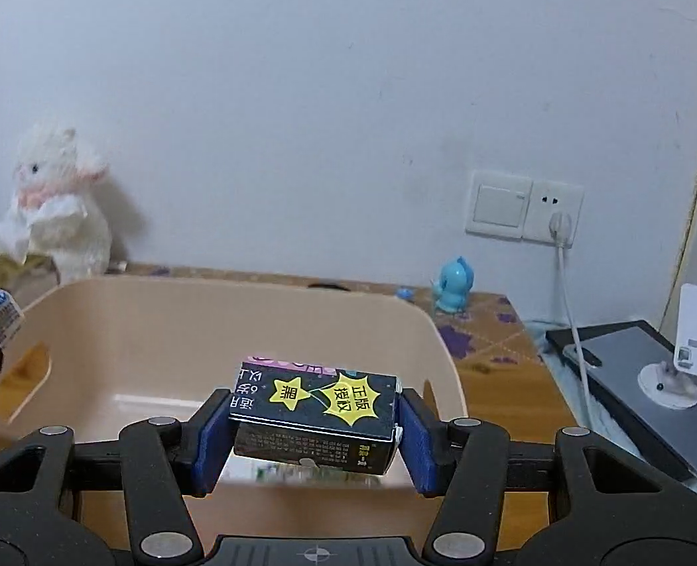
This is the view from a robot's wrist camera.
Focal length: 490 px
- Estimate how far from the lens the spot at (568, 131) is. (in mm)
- 622 millimeters.
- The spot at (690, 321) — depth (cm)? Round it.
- 50 centimeters.
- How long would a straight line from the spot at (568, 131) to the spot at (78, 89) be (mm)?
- 697 millimeters.
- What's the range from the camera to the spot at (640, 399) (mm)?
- 530 millimeters.
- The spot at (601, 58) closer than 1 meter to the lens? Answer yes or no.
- Yes.
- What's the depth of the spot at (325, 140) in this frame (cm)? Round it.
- 64 centimeters.
